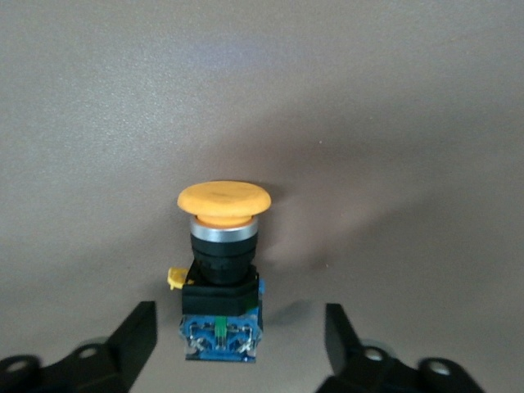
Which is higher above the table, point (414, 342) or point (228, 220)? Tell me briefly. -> Of point (414, 342) and point (228, 220), point (228, 220) is higher.
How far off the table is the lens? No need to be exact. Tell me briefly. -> The camera is 0.15 metres above the table.
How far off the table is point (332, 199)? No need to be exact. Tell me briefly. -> Measured up from the table, point (332, 199) is at 0.00 metres.
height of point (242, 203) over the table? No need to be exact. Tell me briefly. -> Measured up from the table, point (242, 203) is at 0.02 metres.
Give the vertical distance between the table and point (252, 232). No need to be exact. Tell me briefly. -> Relative to the table, the height of point (252, 232) is 0.02 metres.
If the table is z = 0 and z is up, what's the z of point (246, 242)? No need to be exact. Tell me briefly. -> Relative to the table, the height of point (246, 242) is 0.02 metres.
